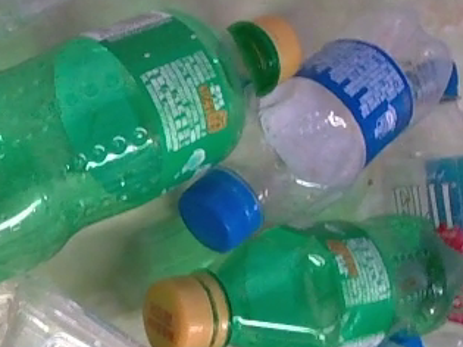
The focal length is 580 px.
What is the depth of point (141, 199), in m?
0.189
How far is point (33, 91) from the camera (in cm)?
16.2
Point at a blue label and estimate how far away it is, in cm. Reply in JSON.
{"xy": [356, 69], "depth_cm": 25.1}
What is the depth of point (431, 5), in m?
0.388
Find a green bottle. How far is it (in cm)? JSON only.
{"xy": [297, 297], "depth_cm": 21.9}
